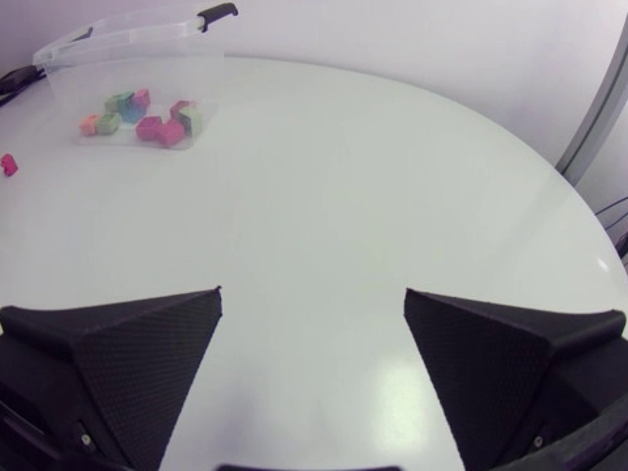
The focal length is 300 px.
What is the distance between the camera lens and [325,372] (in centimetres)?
22.0

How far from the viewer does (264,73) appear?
0.559 m

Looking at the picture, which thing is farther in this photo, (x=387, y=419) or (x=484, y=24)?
(x=484, y=24)

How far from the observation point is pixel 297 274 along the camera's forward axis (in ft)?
0.900

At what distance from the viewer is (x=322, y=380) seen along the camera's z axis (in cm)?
21.5

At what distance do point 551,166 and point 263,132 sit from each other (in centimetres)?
61.5

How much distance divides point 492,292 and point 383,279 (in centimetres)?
13.0

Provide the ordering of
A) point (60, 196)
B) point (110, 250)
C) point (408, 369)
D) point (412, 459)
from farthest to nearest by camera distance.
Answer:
point (60, 196) → point (110, 250) → point (408, 369) → point (412, 459)

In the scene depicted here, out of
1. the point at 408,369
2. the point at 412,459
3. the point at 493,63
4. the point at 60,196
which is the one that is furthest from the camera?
the point at 493,63

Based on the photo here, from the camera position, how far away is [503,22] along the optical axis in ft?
1.508

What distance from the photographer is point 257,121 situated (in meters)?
0.431

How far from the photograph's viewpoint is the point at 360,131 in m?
0.444

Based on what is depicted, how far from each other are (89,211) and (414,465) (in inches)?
16.57

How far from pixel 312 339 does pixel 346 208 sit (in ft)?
0.514

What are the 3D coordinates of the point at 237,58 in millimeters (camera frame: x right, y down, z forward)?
(-190, -433, 621)

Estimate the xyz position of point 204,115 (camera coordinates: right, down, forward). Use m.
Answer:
(-0.159, -0.171, 0.385)

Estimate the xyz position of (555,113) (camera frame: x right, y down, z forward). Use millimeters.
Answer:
(703, -344, 596)

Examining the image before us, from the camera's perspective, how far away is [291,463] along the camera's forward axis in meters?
0.169

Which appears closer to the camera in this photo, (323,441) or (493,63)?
(323,441)

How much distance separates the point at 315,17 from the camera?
549mm

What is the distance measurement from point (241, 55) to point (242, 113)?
1.106 feet

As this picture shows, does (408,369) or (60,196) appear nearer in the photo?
(408,369)

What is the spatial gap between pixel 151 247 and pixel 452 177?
1.328ft
